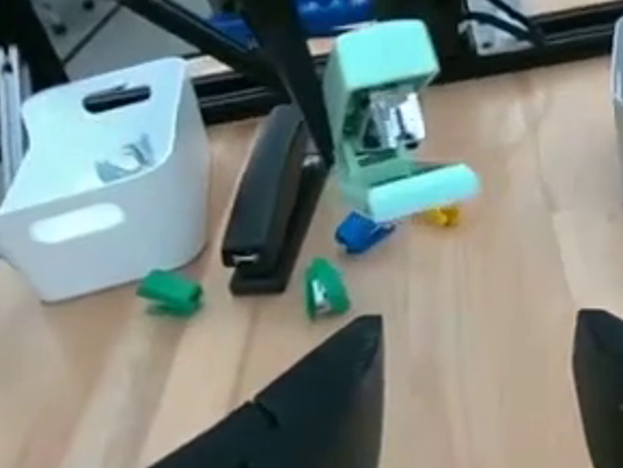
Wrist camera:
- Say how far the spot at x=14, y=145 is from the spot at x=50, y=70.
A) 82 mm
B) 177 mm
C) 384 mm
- A
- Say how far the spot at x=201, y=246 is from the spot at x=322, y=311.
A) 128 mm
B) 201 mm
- A
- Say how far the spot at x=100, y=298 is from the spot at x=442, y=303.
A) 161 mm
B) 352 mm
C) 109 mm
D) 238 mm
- D
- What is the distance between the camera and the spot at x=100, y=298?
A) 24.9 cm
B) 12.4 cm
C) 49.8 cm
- C
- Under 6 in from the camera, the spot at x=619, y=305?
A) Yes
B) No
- B
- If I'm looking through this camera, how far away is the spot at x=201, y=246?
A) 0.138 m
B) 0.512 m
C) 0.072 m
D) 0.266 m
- B
